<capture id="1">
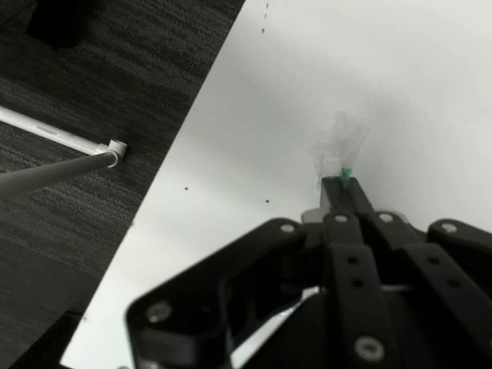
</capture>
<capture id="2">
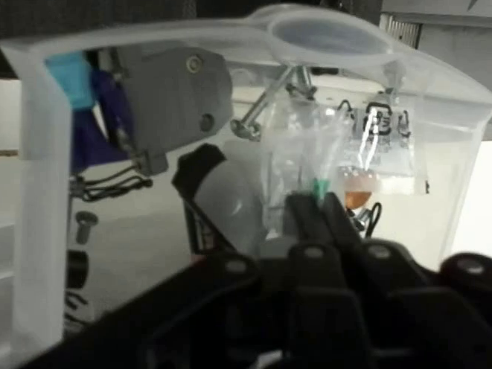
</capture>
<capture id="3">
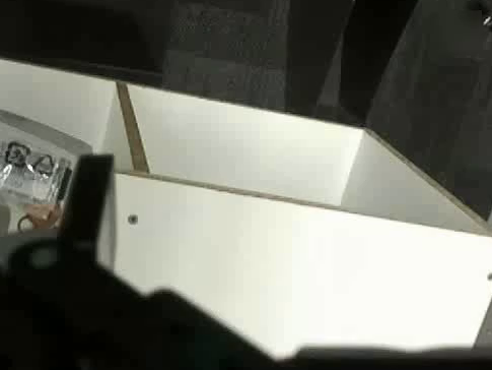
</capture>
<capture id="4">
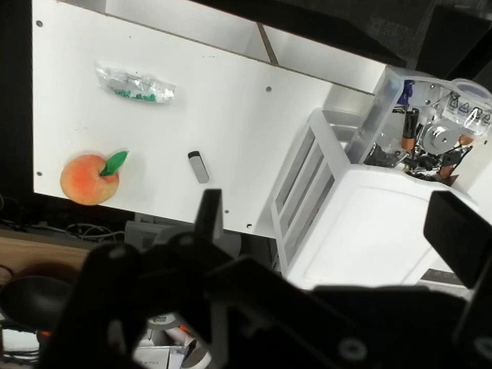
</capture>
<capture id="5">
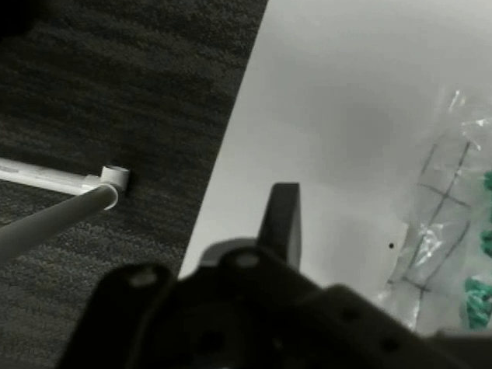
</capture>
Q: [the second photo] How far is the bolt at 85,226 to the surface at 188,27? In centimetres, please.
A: Approx. 6.8 cm
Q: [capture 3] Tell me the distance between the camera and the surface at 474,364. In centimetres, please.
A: Approx. 9.8 cm
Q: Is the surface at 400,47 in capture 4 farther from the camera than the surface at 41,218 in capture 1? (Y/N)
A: Y
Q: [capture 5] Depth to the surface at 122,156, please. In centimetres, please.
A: Approx. 98.5 cm
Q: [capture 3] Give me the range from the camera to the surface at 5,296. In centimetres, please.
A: Approx. 10.9 cm
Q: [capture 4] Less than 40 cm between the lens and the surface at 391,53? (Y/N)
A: N
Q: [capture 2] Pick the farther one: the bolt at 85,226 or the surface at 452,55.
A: The surface at 452,55
